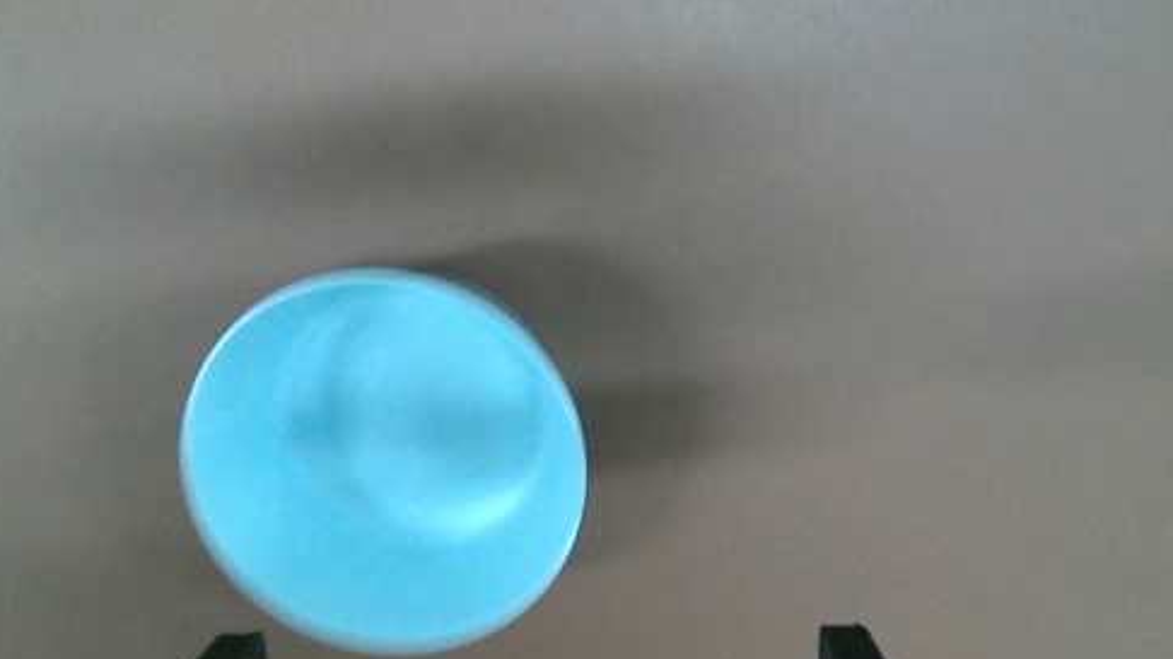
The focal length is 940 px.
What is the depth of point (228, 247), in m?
0.304
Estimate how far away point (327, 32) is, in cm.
28.3
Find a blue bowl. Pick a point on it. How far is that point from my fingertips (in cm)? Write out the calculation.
Where the fingertips would meet: pixel (545, 648), depth ≈ 16.4 cm
Blue bowl: pixel (384, 442), depth ≈ 31.9 cm
Ahead = object depth - fingertip depth = 31.9 - 16.4 = 15.5 cm
Right of the fingertips ≈ -6.5 cm
Down from the fingertips ≈ -1.4 cm
Straight-line distance = √(ahead² + right² + down²) = √(15.5² + (-6.5)² + (-1.4)²) = 16.9 cm
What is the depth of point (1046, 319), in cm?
29.7
